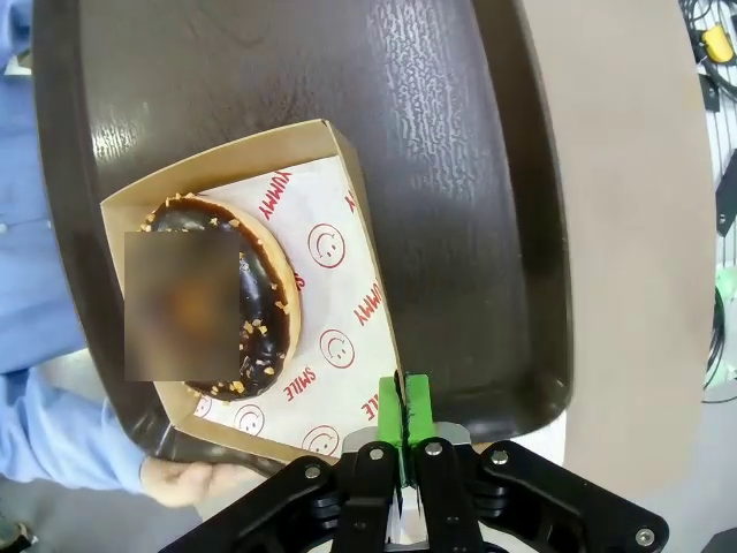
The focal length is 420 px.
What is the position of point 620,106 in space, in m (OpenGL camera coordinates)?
(0.279, 0.194, -0.374)

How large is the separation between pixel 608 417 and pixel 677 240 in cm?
24.9

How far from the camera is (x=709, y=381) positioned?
579 mm

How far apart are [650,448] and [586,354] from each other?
0.228 m

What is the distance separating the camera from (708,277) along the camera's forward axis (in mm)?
415

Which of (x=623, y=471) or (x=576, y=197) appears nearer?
(x=576, y=197)

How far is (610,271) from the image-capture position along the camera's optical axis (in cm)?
42.5

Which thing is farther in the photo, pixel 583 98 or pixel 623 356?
pixel 623 356

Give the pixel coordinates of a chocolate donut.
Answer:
(275, 333)

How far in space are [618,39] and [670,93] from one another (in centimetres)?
9.0

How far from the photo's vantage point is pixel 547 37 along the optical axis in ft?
1.187

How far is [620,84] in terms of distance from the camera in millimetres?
367

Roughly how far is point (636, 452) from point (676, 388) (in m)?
0.112

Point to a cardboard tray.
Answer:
[346,230]

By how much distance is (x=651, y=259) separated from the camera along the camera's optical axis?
0.417 metres

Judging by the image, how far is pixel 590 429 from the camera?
19.03 inches

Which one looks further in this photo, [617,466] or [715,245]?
[617,466]

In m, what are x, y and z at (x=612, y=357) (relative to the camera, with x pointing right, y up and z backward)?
(0.304, -0.094, -0.454)

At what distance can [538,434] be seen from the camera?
1.565ft
